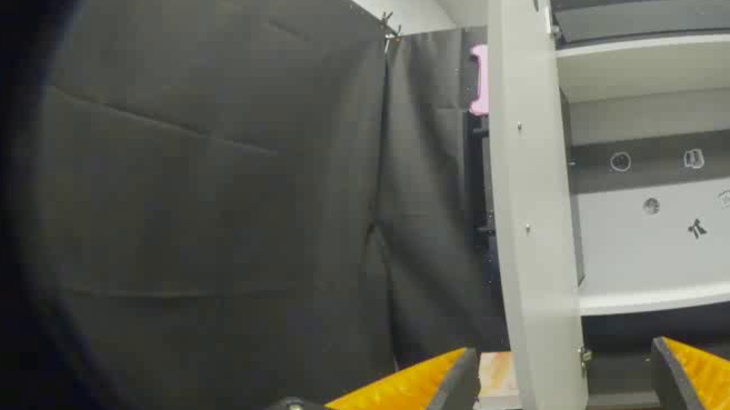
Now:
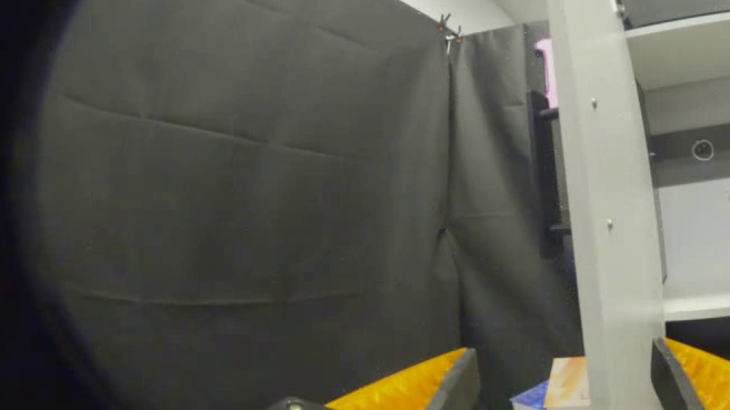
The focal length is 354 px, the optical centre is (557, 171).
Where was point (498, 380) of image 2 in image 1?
hidden
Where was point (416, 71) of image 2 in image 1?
[353, 68]
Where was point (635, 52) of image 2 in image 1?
[563, 70]
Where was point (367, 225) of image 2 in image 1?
[300, 220]
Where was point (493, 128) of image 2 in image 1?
[425, 129]
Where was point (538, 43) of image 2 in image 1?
[474, 49]
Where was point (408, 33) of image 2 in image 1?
[350, 31]
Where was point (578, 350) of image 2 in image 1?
[503, 345]
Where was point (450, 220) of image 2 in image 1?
[378, 218]
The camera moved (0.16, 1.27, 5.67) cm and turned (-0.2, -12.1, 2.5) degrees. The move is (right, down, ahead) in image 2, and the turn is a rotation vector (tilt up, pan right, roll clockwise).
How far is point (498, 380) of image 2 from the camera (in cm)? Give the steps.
Same point in image 1: hidden, so can't triangulate
Estimated depth ≈ 107.7 cm
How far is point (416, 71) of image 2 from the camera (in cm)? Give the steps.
Same point in image 1: (353, 68)
Lens distortion: too large to triangulate
Estimated depth ≈ 124.0 cm
